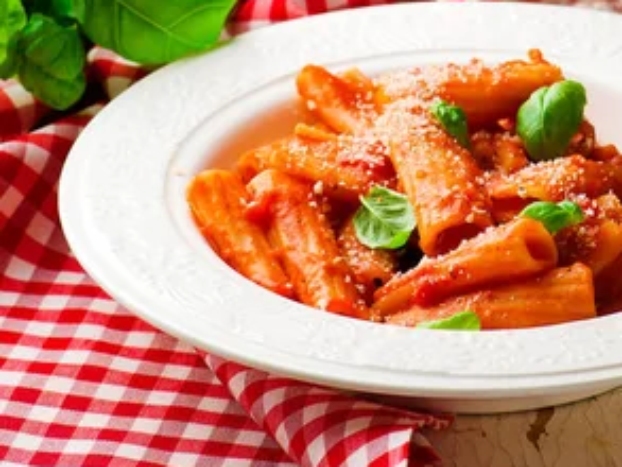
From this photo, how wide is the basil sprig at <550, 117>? 0.8 in
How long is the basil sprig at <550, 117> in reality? 1.2 in
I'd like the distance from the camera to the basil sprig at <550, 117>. 39.7 in
